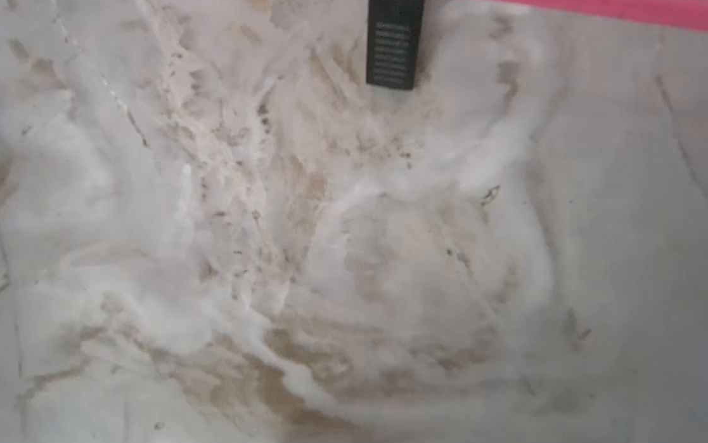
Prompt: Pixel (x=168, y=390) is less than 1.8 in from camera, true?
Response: No

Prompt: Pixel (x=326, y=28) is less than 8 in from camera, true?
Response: Yes

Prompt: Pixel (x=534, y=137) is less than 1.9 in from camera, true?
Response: No

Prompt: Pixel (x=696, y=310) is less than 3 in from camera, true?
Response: No

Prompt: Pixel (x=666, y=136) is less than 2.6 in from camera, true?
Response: No

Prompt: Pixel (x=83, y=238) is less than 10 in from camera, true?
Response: Yes

